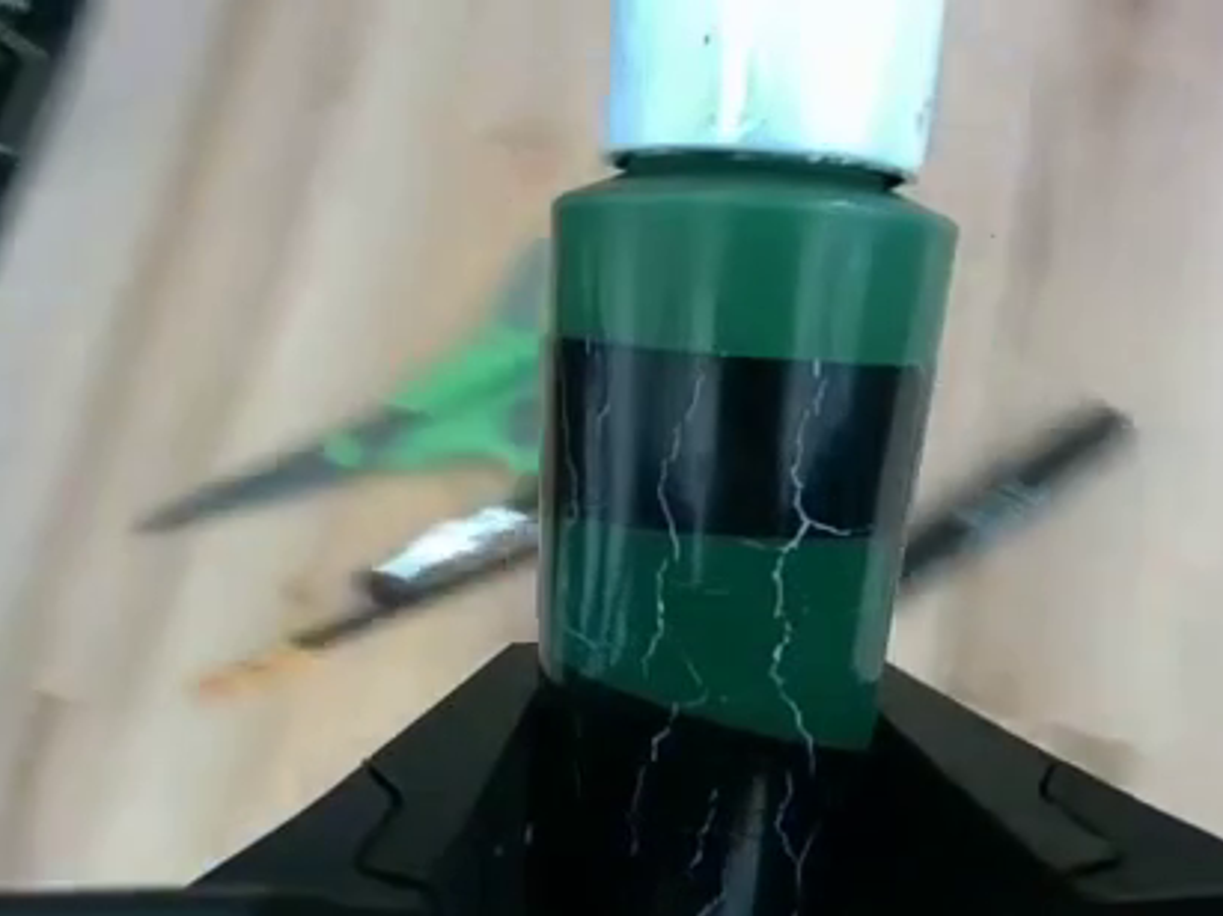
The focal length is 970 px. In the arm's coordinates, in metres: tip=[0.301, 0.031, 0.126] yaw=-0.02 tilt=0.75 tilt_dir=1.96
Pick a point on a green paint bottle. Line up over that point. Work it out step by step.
Green paint bottle: pixel (751, 566)
Going straight down, the gripper lands at: (701, 693)
Error right in the picture ≈ 0.013 m
Error up in the picture ≈ 0.004 m
Picture right, in the arm's axes = (cos(yaw), sin(yaw)) = (cos(-0.02), sin(-0.02)) = (1.000, -0.020)
Picture up, in the arm's axes = (-sin(yaw), cos(yaw)) = (0.020, 1.000)
Move = error right * picture right + error up * picture up = 0.013 * (1.000, -0.020) + 0.004 * (0.020, 1.000) = (0.013, 0.004) m
Target = tip + move = (0.301, 0.031) + (0.013, 0.004) = (0.314, 0.035) m
Distance to move = sqrt(0.013^2 + 0.004^2) = 0.014 m
Lined up to begin with (within 0.02 m)? 0.014 < 0.02, so yes
